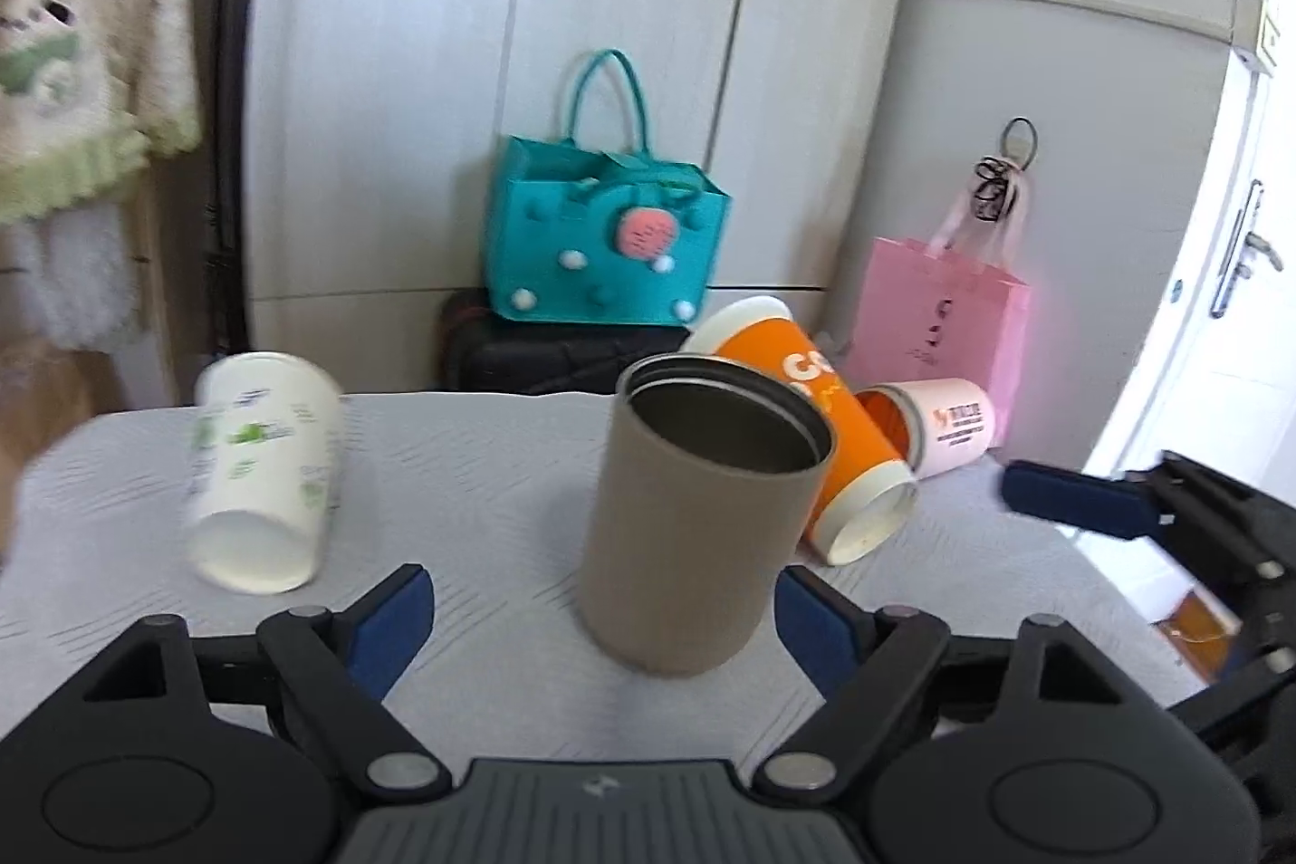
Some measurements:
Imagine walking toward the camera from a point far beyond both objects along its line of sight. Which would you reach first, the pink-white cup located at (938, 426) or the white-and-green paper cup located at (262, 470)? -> The pink-white cup.
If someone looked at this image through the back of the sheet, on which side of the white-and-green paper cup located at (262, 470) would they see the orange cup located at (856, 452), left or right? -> Left.
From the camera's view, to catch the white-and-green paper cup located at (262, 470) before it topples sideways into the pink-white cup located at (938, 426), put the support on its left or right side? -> Right.
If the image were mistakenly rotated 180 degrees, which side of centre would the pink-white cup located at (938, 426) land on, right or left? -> Left.
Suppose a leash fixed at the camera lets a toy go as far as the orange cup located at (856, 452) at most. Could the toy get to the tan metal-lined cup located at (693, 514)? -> Yes.
